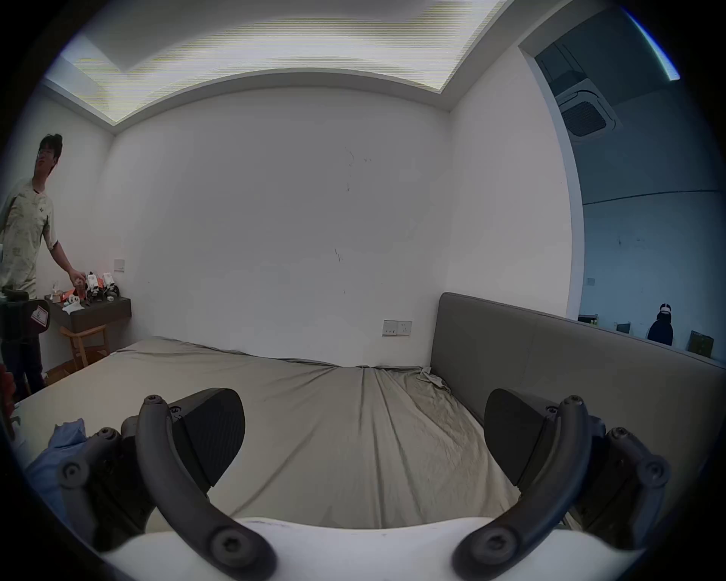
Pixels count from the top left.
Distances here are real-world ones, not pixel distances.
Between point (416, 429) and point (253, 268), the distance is one hundred thirteen centimetres.
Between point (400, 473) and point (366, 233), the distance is one hundred fifteen centimetres.
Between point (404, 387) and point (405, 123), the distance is one hundred sixty-seven centimetres.
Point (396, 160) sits one hundred twenty centimetres from the camera.
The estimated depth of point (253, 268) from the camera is one hundred eleven centimetres.
